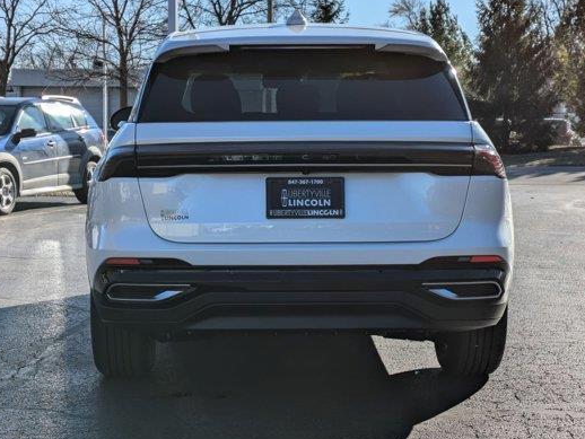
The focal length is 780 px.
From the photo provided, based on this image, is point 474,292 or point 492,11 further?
point 492,11

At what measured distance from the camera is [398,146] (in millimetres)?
3573

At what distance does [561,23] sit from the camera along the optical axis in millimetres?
36082

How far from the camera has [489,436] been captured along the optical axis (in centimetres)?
371

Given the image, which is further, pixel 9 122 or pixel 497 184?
pixel 9 122

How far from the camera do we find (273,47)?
157 inches

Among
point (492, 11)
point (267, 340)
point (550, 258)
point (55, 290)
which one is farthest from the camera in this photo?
point (492, 11)

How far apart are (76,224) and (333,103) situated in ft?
26.9

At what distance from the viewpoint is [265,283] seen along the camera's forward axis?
3.51 meters

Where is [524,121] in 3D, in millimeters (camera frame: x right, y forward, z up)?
(9273, 31589, 3926)

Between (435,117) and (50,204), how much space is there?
1150 cm

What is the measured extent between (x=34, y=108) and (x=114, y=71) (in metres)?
11.9

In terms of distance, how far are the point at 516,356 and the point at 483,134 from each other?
185cm

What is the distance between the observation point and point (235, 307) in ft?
11.6

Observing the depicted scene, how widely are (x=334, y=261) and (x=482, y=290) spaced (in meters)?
0.71

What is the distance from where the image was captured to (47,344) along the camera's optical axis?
5.22 metres

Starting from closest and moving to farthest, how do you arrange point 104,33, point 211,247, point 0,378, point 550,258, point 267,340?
point 211,247 < point 0,378 < point 267,340 < point 550,258 < point 104,33

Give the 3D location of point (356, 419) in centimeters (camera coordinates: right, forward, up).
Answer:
(32, 393, -100)

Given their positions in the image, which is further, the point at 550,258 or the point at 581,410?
the point at 550,258

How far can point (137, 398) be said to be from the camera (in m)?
4.19

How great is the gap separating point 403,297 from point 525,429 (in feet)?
3.08

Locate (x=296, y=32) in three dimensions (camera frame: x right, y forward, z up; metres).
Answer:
(0.02, 4.17, 0.99)

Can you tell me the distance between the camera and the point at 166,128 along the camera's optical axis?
3642mm
